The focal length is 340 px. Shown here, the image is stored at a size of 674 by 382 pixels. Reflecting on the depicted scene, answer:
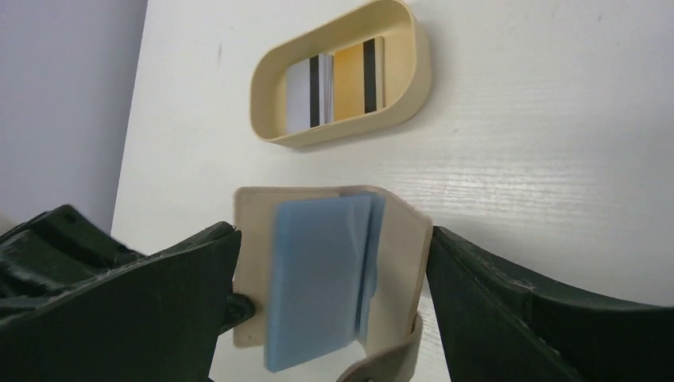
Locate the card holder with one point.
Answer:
(401,255)

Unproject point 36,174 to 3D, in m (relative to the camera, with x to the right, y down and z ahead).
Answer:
(-0.513, -0.026, 0.583)

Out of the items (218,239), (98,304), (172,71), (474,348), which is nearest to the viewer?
(98,304)

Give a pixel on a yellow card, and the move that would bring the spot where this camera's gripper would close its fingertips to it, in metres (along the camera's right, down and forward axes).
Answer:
(358, 79), offset (0.025, -0.124, 0.181)

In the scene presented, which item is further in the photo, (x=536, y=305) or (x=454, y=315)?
(x=454, y=315)

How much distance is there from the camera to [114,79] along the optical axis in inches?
26.66

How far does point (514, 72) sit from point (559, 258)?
5.44 inches

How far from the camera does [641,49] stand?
214mm

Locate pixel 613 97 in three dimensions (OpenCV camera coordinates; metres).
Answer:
(0.181, -0.060, 0.220)

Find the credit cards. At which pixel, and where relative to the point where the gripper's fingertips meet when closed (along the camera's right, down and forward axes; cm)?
(315, 286), offset (-0.7, 3.2, 2.9)

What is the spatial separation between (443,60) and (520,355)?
0.267 m

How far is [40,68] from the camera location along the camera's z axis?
585 mm

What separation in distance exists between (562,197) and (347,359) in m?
0.222

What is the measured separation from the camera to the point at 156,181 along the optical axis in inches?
21.79

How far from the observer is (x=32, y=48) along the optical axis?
0.577m

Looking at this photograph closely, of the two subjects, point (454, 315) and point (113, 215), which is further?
point (113, 215)

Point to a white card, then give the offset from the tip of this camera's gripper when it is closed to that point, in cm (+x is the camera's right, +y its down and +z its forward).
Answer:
[304, 95], offset (-2.9, -11.8, 21.6)

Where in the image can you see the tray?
[342,134]

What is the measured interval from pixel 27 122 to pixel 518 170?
0.736 m

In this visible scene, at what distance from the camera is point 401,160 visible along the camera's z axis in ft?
0.992

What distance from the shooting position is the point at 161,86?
0.579 m

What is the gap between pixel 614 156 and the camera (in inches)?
8.50
